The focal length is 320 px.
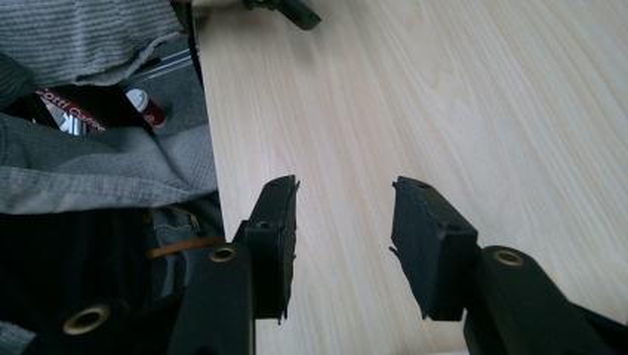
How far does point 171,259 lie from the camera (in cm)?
38.3

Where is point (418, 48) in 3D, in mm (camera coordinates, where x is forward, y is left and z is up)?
(332, -109, 134)

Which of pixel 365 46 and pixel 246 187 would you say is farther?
pixel 365 46

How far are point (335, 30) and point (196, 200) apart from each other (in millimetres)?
281

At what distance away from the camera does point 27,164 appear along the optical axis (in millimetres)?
397

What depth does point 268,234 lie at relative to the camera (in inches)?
2.82

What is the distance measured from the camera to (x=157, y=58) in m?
1.320

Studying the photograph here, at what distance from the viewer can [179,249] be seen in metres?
0.383

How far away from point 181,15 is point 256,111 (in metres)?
0.157

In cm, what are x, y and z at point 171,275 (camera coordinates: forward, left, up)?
(38.0, 16.9, -11.7)

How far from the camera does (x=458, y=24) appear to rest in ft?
1.083

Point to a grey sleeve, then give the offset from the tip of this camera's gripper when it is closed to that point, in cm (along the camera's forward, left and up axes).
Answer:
[89,178], offset (25.5, 26.6, 0.5)

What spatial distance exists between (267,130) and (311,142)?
52 mm

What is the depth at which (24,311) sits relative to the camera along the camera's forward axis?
0.309 m

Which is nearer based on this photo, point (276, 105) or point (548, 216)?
point (548, 216)

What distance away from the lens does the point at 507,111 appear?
0.290 meters

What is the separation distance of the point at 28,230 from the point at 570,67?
1.817ft

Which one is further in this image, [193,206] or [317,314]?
[193,206]
